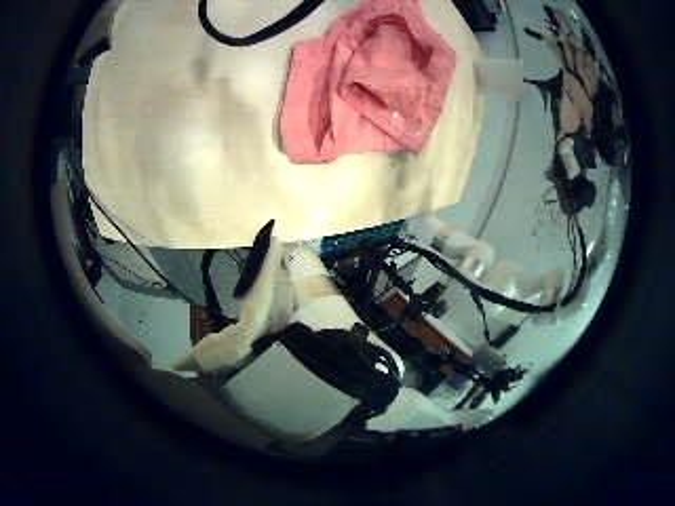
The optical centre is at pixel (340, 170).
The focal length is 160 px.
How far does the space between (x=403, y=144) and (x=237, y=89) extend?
0.915 ft

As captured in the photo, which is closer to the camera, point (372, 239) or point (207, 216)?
point (207, 216)

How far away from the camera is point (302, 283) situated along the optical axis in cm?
20.9

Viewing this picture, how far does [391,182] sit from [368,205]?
3.01 inches

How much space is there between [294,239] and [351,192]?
139 mm

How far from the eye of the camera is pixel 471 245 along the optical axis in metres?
0.35

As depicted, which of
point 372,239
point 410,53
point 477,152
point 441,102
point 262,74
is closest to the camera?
point 262,74

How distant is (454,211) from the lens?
105.7 cm

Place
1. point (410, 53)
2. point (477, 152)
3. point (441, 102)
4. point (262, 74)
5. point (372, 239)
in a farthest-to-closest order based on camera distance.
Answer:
1. point (477, 152)
2. point (372, 239)
3. point (441, 102)
4. point (410, 53)
5. point (262, 74)

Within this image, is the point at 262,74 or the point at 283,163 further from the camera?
the point at 283,163

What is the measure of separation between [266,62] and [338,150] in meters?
0.15

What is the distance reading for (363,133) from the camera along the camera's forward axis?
0.24 meters

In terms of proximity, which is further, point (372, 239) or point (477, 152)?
point (477, 152)

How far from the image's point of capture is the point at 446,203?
605 millimetres

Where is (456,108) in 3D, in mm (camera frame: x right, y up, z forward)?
(378, 202, 423)

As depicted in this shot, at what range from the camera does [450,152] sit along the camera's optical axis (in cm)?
47.7

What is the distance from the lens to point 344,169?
282 mm

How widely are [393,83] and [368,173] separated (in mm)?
197

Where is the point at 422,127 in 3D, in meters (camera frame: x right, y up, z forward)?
(0.159, 0.083, 0.280)

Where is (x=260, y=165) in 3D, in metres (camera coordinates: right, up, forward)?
(-0.110, 0.007, 0.207)

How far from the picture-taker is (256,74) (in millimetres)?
166

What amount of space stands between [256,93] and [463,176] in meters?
0.82

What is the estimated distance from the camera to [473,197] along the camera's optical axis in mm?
941
